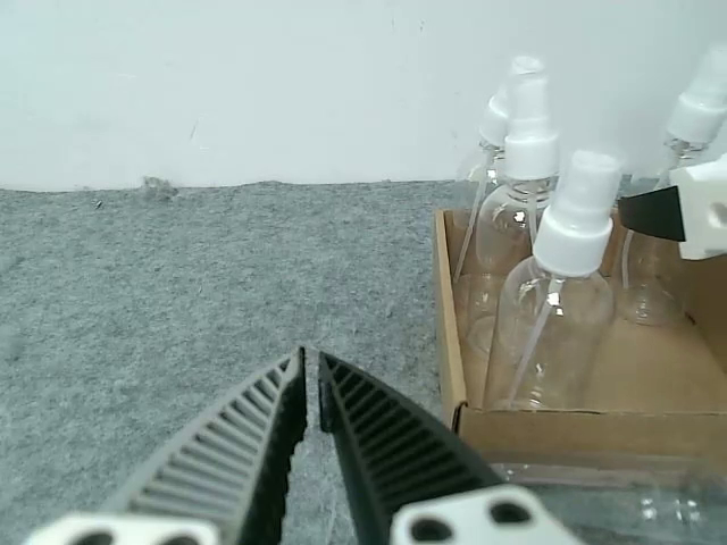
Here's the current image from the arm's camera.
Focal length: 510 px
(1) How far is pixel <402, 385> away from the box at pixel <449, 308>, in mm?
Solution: Roughly 82 millimetres.
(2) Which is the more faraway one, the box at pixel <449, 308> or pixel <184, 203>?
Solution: That's pixel <184, 203>.
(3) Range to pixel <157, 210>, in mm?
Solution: The depth is 518 millimetres.
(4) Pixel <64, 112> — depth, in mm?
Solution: 536 millimetres.
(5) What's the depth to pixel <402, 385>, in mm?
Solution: Somewhere near 335 millimetres.
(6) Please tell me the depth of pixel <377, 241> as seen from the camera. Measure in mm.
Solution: Somewhere near 454 millimetres.
